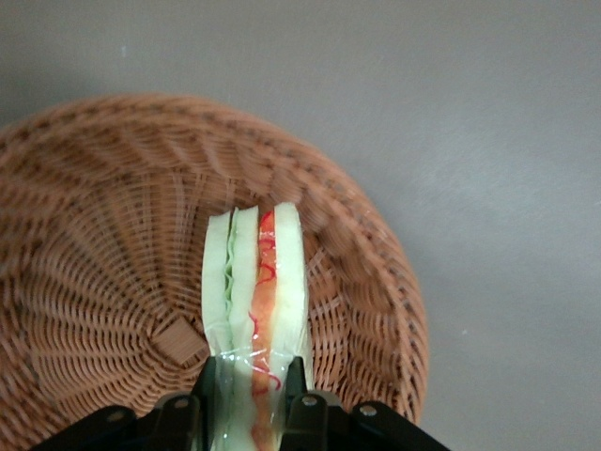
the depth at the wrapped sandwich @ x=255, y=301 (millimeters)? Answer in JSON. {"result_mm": 154}
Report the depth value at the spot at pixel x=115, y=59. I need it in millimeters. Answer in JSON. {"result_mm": 219}
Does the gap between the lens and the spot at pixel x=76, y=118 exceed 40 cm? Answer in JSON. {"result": false}
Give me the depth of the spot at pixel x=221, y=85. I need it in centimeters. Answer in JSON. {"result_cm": 22.1}
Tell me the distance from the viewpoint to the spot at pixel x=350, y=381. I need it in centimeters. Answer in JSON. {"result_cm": 23.5}
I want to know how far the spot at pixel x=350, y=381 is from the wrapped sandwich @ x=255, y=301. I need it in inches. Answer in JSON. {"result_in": 4.6}
